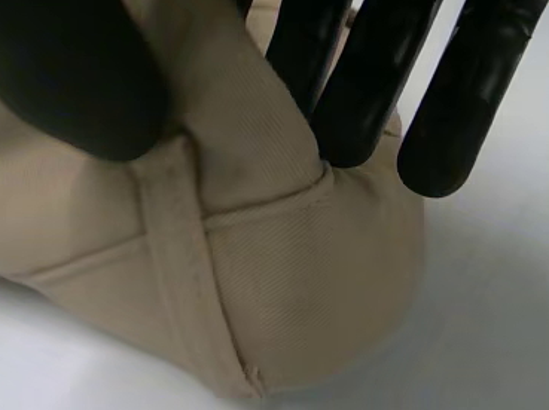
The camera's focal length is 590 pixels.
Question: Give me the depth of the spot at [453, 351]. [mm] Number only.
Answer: 145

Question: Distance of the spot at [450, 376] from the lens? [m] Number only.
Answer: 0.139

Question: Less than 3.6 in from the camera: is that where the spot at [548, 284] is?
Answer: no

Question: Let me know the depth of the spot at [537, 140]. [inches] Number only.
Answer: 8.9

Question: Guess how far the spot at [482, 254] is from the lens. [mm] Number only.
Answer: 173

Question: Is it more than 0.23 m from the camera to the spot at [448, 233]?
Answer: no

